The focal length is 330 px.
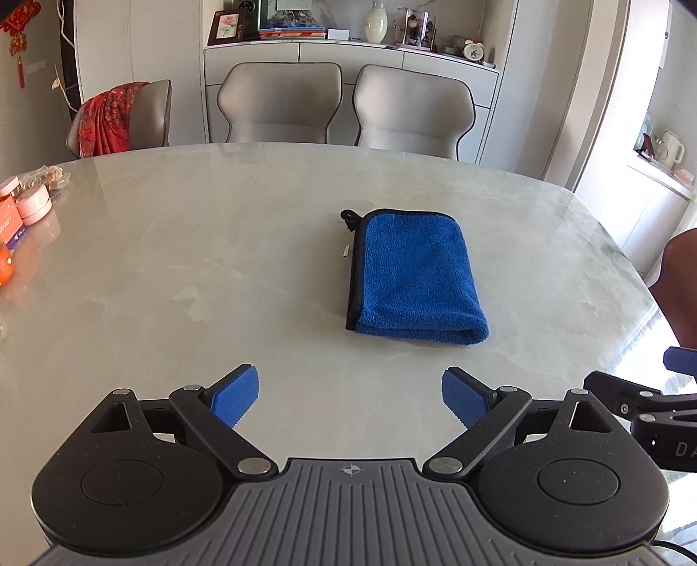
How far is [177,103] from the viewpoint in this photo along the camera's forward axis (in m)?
1.160

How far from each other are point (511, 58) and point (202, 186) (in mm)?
1373

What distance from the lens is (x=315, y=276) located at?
0.376 metres

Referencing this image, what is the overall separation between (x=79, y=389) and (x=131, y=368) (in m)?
0.068

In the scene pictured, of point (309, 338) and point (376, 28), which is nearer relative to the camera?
point (309, 338)

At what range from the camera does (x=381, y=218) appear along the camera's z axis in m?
0.424

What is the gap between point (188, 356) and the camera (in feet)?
0.927

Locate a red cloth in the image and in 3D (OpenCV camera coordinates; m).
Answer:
(109, 118), at (-0.863, -0.626, 0.786)

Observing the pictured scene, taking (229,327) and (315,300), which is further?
(315,300)

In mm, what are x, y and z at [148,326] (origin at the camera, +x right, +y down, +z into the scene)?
(-218, 33, 299)

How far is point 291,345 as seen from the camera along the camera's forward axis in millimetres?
308

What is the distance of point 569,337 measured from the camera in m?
0.347

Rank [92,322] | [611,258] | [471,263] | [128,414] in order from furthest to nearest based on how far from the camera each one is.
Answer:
1. [611,258]
2. [471,263]
3. [92,322]
4. [128,414]

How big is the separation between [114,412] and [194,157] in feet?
2.194

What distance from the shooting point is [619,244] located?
158.0cm

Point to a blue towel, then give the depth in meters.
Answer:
(414, 279), 0.350 meters

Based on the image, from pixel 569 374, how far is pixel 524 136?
4.704ft

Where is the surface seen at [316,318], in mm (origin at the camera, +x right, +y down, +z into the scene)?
(-38, 23, 333)

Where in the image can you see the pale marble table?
(174, 270)

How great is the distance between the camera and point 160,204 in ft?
1.512
